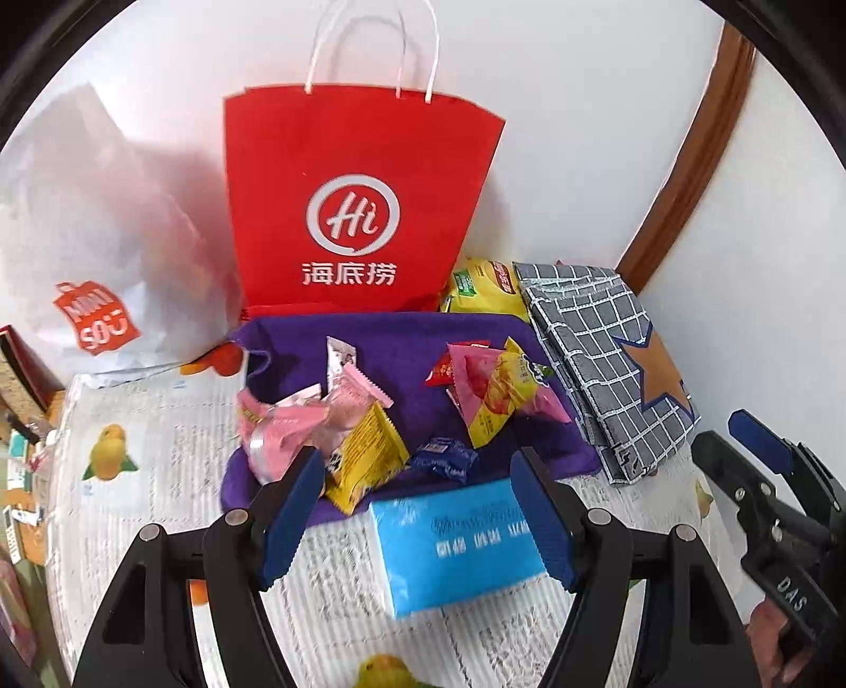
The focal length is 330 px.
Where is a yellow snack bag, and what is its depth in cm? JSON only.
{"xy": [371, 454], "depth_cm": 24.2}
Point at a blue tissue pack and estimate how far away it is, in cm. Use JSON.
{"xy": [453, 545], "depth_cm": 20.0}
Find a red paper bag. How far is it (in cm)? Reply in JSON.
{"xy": [357, 187], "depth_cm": 24.1}
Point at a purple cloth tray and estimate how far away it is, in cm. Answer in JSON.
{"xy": [397, 347], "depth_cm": 37.6}
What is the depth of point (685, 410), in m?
0.378
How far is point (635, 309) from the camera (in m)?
0.459
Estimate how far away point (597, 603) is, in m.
0.045
